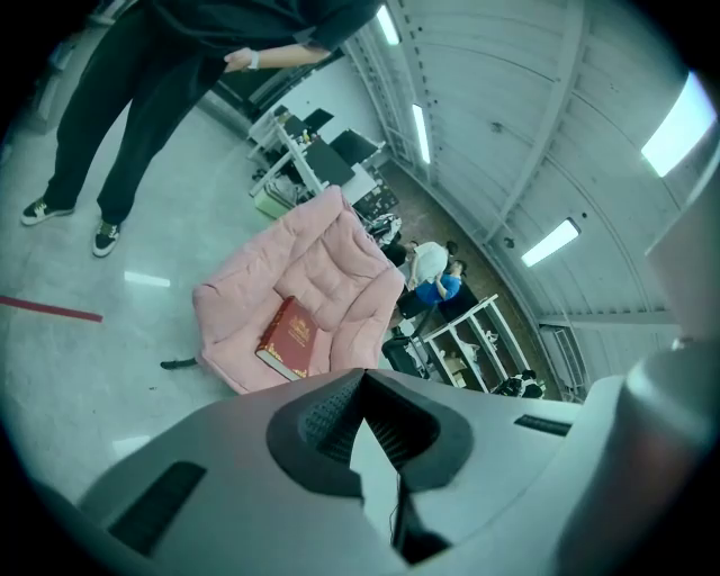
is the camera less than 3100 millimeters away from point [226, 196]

yep

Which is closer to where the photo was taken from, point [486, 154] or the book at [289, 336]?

the book at [289, 336]

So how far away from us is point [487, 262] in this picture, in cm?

303.1 centimeters

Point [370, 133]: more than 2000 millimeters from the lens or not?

yep

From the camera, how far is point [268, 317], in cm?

49.9 centimeters

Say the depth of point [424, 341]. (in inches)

112.4 inches

